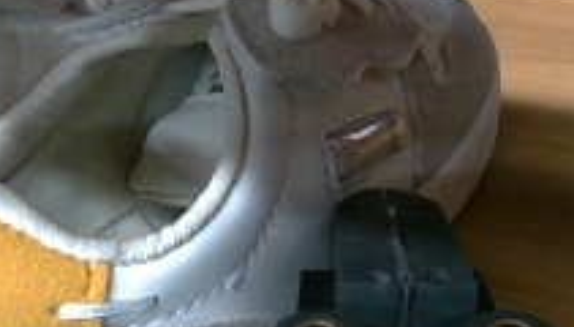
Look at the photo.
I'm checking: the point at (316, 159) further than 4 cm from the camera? Yes.
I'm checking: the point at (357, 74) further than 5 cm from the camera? Yes.
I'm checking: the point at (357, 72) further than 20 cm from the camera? No.
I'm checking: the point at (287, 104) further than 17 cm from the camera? No.
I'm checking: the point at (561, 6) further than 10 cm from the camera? Yes.
